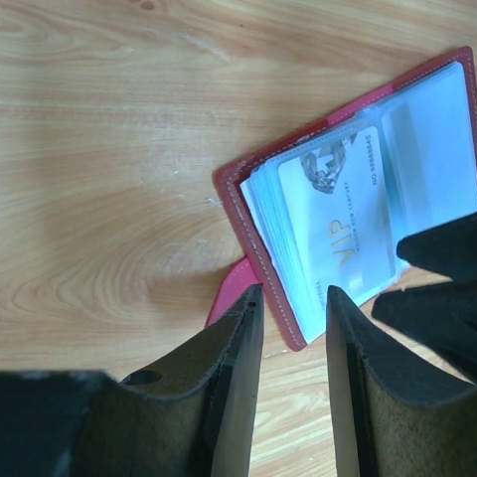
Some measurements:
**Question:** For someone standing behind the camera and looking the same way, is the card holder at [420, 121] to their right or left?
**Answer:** Right.

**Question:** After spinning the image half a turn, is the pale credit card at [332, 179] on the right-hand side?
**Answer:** No.

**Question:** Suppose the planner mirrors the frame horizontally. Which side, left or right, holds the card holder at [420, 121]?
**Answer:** Left.

